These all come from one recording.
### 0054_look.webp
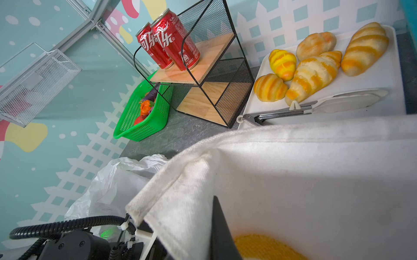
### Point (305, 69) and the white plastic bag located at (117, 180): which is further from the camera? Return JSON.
{"estimate": "white plastic bag located at (117, 180)"}

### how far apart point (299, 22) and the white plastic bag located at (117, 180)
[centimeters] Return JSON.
{"estimate_cm": 64.5}

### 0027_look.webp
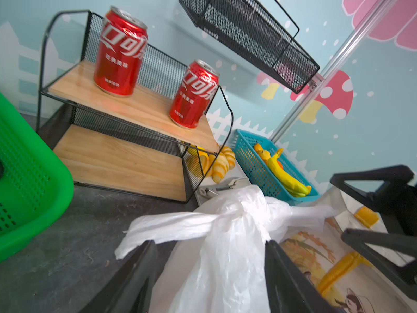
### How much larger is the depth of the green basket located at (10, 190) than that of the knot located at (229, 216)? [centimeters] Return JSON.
{"estimate_cm": 7.1}

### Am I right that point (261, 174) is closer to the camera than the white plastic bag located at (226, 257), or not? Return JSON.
{"estimate": false}

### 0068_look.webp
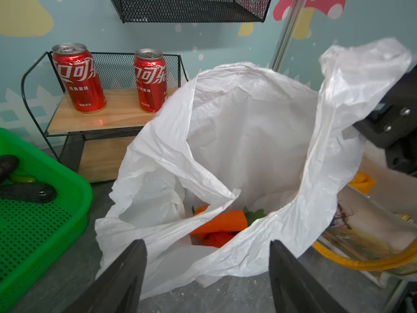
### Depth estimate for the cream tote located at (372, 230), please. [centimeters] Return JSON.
{"estimate_cm": 32.4}

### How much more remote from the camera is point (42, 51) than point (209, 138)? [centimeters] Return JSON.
{"estimate_cm": 13.2}

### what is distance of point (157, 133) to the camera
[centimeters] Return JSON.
{"estimate_cm": 16.1}

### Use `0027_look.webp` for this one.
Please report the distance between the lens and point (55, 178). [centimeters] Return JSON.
{"estimate_cm": 23.4}

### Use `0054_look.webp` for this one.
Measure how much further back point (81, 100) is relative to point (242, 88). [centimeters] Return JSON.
{"estimate_cm": 21.3}

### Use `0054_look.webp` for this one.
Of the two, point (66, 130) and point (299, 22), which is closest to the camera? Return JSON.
{"estimate": "point (299, 22)"}

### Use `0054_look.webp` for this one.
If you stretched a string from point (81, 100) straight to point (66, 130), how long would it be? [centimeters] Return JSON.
{"estimate_cm": 13.6}

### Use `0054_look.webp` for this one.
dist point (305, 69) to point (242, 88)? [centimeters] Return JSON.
{"estimate_cm": 17.0}

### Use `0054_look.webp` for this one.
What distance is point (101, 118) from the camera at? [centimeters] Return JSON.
{"estimate_cm": 72.6}

